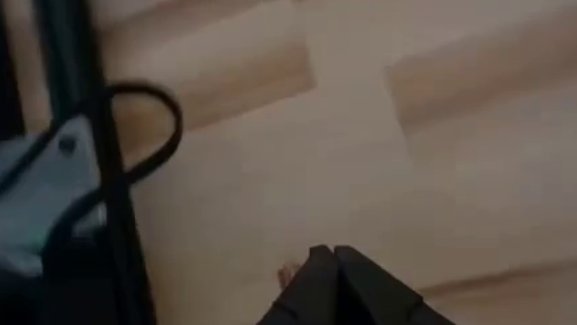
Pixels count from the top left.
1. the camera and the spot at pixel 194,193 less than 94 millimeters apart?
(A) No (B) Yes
(A)
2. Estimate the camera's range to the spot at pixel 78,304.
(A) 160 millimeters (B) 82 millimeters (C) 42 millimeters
(A)
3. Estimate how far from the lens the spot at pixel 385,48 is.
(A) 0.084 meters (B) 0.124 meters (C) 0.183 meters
(C)
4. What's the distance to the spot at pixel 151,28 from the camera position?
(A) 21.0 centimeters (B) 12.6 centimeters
(A)
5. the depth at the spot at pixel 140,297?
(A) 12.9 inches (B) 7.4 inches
(B)
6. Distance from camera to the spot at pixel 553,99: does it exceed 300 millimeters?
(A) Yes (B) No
(B)
